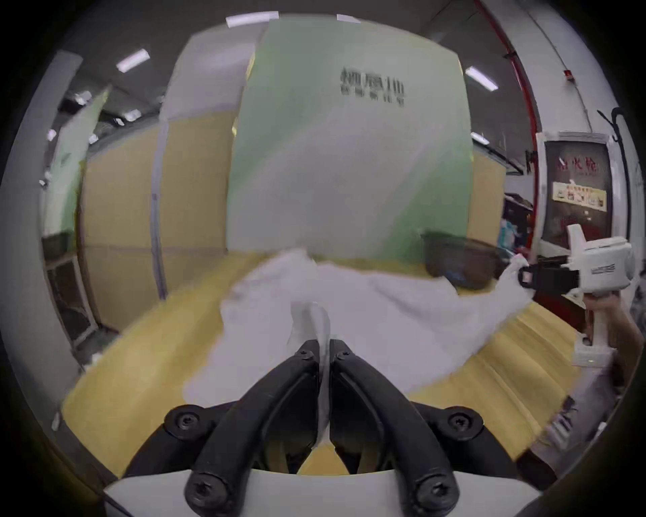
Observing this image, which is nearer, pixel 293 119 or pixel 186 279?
pixel 293 119

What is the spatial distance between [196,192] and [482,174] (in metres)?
1.37

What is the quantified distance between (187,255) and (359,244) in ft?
2.55

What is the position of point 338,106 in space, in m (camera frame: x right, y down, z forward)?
(0.063, -0.610, 0.603)

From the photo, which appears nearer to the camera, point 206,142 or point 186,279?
point 206,142

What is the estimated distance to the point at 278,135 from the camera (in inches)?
24.59

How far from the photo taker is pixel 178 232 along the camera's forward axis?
0.70 metres

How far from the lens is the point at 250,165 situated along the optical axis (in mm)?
651

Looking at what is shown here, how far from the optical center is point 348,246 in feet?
2.57

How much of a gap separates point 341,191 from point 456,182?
56.8 cm

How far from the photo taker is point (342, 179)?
27.46 inches

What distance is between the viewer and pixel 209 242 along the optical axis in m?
0.73

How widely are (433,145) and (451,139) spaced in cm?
12.3

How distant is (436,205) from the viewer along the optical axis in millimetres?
748

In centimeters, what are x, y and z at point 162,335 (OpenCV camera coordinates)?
(-26.4, 12.4, 22.4)

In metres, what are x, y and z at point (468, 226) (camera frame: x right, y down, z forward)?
(0.741, -0.167, 0.788)

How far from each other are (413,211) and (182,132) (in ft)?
3.58

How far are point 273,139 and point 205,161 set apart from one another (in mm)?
299

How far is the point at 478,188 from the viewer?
0.73m

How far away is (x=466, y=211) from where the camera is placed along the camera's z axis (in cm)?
76.2

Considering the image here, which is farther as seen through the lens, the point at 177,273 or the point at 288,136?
the point at 177,273
